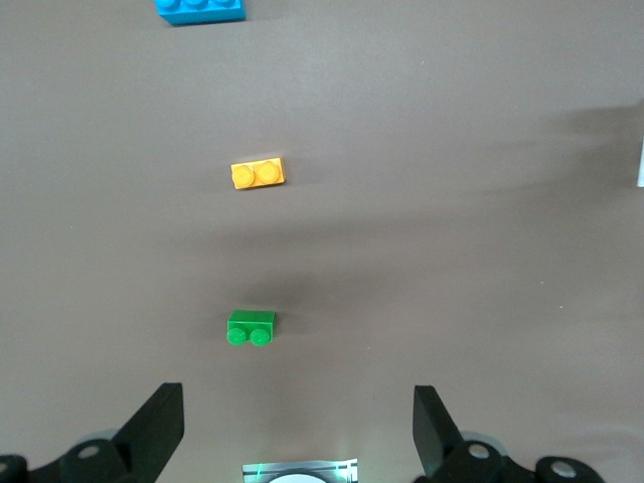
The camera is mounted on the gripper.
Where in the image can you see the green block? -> (251, 328)
